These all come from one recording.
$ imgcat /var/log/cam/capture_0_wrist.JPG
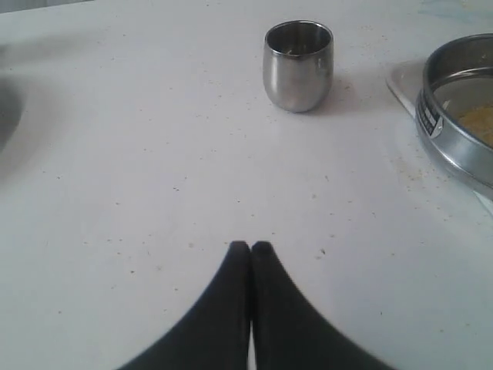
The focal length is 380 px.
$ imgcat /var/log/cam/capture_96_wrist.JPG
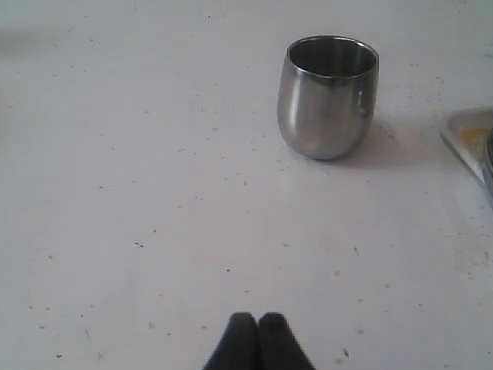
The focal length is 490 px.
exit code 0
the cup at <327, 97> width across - 8 cm.
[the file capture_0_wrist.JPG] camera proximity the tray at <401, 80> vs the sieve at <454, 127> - The sieve.
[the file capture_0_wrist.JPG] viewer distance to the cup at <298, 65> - 38 cm.
